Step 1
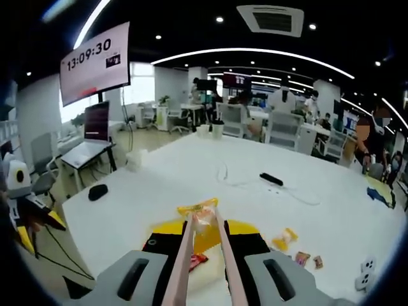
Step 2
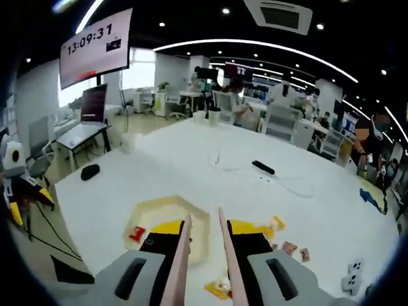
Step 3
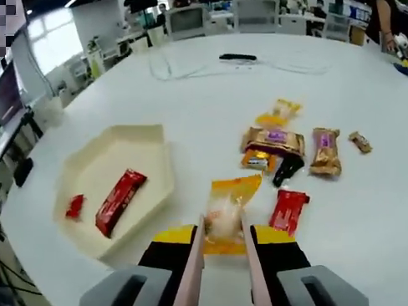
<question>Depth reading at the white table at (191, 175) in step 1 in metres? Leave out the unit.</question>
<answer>0.581</answer>
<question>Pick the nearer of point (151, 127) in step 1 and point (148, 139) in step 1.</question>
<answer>point (148, 139) in step 1</answer>
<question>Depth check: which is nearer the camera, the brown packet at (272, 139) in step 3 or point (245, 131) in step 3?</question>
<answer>brown packet at (272, 139) in step 3</answer>
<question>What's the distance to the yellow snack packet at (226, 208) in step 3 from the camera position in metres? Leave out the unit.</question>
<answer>0.126</answer>
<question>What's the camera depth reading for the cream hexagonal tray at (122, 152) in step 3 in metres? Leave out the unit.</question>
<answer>0.270</answer>
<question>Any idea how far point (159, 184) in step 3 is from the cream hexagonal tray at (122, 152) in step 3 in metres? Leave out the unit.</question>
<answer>0.104</answer>
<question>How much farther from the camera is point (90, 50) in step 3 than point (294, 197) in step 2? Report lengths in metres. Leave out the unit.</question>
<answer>2.412</answer>
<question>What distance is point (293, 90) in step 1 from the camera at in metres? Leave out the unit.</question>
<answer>4.598</answer>
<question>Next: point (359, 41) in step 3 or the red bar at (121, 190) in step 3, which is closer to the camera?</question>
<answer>red bar at (121, 190) in step 3</answer>
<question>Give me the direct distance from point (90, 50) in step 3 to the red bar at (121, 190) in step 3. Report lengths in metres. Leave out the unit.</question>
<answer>4.254</answer>
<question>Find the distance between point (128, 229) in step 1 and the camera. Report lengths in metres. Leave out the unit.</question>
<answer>0.306</answer>
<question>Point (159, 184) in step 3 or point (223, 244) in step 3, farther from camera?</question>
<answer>point (159, 184) in step 3</answer>
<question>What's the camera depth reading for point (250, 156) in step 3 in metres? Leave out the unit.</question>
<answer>0.214</answer>
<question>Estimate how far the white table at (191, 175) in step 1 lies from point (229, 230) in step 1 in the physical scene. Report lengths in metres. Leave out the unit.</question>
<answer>0.505</answer>
